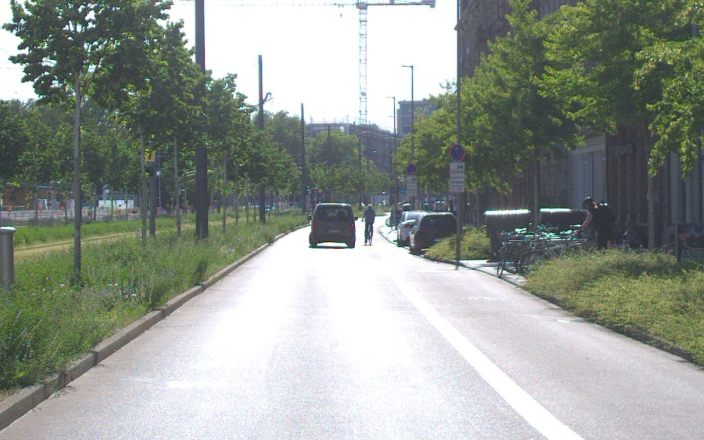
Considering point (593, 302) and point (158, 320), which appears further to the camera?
point (593, 302)

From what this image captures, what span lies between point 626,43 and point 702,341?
593 inches

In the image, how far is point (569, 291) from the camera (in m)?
32.4

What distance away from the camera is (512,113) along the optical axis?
56797 mm

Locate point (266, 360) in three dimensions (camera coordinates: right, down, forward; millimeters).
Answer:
(-882, 1431, 18948)

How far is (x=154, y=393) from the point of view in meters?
15.3

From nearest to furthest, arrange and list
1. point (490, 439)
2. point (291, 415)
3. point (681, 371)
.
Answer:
point (490, 439)
point (291, 415)
point (681, 371)

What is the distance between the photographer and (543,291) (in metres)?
35.5

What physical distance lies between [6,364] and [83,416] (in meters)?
1.35

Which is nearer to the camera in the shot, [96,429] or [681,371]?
[96,429]

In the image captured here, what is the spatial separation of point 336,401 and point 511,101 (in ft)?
139

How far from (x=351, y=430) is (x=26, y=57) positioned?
14.8 metres

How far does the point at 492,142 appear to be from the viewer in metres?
65.6

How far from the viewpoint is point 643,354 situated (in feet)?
69.2

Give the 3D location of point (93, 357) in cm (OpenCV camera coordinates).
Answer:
(-222, 117, 1584)

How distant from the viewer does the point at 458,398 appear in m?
15.4

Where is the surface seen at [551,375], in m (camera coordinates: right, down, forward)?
(1.95, 1.50, 17.98)

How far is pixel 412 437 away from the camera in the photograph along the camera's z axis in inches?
503

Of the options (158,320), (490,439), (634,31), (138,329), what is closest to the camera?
(490,439)

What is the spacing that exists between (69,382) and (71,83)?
477 inches

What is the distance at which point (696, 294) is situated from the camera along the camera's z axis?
78.4ft

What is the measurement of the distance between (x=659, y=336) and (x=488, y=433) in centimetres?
1056

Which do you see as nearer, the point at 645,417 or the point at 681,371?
the point at 645,417
